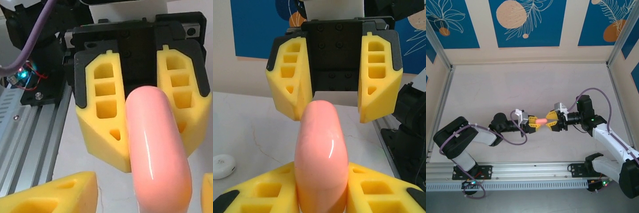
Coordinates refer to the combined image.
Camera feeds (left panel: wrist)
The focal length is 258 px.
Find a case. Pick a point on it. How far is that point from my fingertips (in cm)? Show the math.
Where the fingertips would meet: pixel (149, 184), depth ≈ 9.4 cm
Case: pixel (157, 157), depth ≈ 9.1 cm
Forward = object depth - fingertip depth = 9.1 - 9.4 = -0.3 cm
Right of the fingertips ≈ 0.3 cm
Down from the fingertips ≈ -1.1 cm
Total distance = √(forward² + right² + down²) = √((-0.3)² + 0.3² + (-1.1)²) = 1.2 cm
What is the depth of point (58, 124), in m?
0.397
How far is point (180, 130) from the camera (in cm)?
12.5
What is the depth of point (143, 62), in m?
0.182
